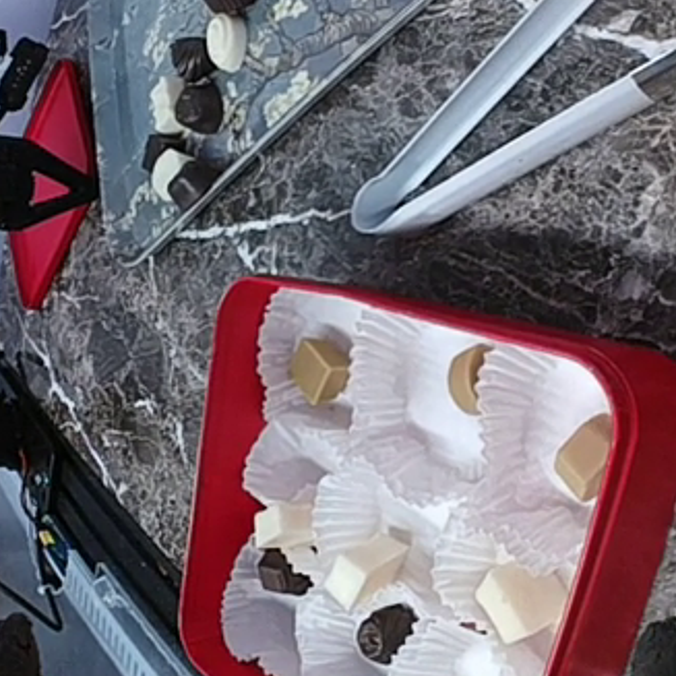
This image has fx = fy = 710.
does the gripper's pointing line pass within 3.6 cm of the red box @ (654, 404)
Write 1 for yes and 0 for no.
0
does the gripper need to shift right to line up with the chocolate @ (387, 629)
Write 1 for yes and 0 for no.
1
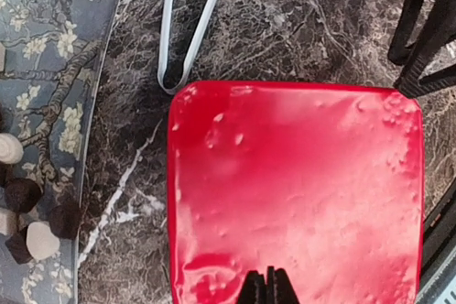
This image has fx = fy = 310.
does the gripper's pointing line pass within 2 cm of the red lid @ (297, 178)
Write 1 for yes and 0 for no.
0
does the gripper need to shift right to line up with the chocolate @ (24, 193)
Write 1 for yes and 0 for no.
0
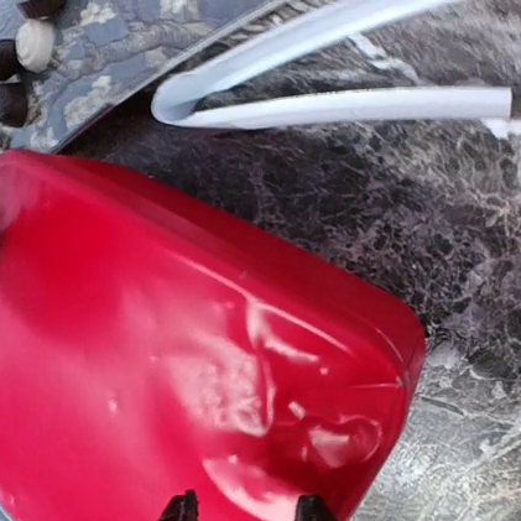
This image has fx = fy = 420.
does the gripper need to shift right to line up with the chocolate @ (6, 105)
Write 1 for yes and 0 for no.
0
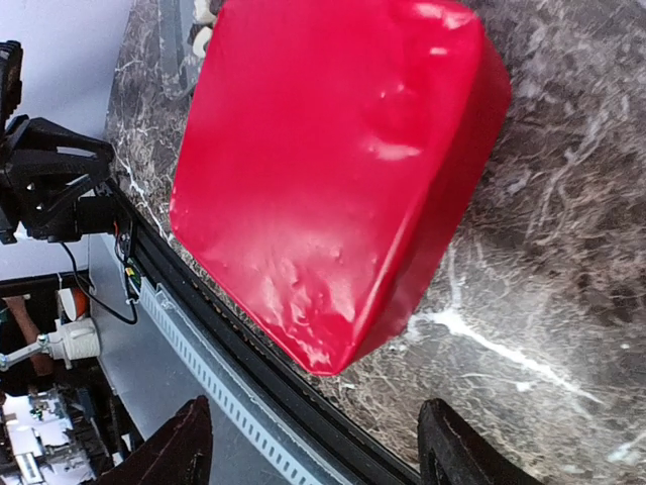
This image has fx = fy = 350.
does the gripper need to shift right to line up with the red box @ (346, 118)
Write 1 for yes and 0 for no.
1
